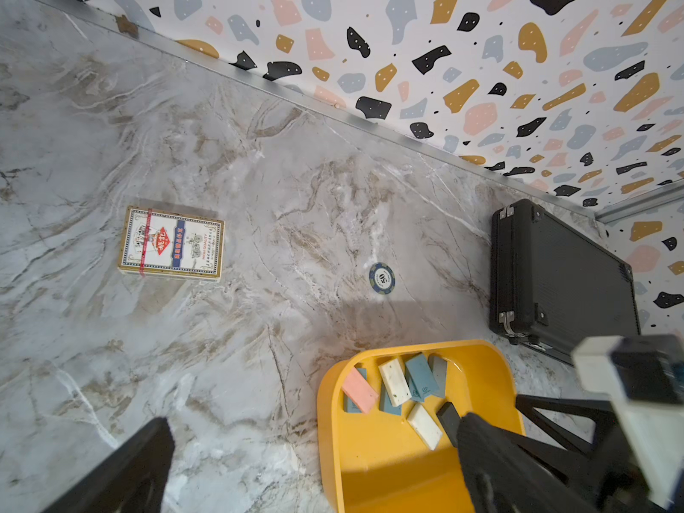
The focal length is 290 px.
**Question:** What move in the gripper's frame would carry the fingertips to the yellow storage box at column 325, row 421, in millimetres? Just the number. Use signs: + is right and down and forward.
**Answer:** [9, 154, 117]

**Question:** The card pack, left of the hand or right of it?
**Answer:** left

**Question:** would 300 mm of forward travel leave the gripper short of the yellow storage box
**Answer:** No.

